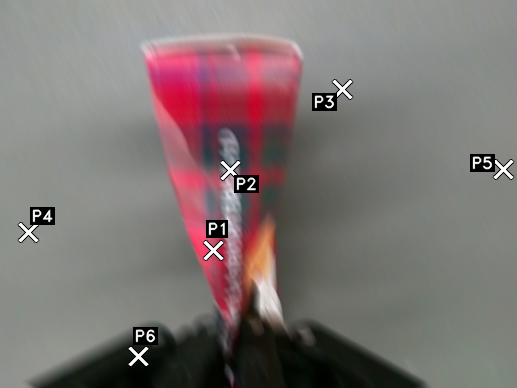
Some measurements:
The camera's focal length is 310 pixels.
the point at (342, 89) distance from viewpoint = 19.5 cm
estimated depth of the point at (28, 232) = 21.5 cm
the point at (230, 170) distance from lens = 9.2 cm
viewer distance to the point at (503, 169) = 22.5 cm
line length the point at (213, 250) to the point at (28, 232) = 18.5 cm
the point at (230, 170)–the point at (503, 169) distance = 22.8 cm
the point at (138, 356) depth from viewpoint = 9.8 cm
